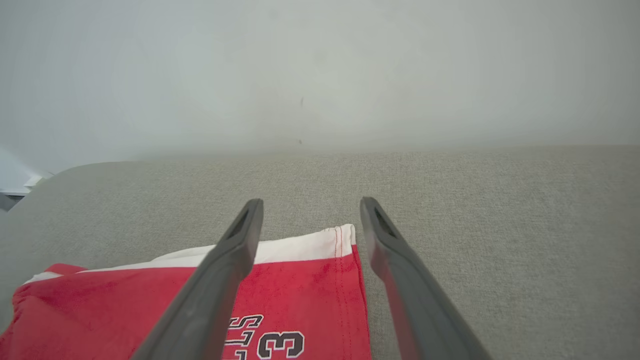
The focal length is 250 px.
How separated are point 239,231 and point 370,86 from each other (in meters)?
0.378

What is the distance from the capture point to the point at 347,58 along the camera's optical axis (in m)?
0.377

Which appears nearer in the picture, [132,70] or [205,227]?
[205,227]

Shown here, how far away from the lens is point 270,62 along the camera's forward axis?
400 millimetres

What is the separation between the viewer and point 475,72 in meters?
0.363

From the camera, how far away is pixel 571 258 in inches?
7.10

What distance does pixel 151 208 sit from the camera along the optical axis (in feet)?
1.021

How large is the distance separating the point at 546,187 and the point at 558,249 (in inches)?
2.86

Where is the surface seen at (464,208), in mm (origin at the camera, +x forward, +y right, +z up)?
(231, 139, -27)

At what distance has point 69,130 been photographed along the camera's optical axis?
1.949ft

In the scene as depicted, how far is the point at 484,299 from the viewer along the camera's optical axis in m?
0.173

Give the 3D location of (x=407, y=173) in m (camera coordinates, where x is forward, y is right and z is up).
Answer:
(0.279, 0.102, 0.006)

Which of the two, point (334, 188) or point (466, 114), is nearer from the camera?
point (334, 188)

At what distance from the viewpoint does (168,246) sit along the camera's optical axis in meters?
0.259

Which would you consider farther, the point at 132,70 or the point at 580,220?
the point at 132,70

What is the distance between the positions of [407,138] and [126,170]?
496 millimetres

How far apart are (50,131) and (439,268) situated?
3.006 feet

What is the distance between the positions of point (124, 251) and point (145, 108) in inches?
14.34

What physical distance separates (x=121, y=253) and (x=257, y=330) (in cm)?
19.6

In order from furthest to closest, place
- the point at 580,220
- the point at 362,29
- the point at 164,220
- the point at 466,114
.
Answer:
the point at 466,114, the point at 362,29, the point at 164,220, the point at 580,220

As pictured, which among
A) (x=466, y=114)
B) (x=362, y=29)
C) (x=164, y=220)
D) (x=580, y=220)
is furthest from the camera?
(x=466, y=114)

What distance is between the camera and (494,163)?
0.886 feet

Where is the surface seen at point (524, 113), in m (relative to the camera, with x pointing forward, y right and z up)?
(0.395, 0.342, 0.110)
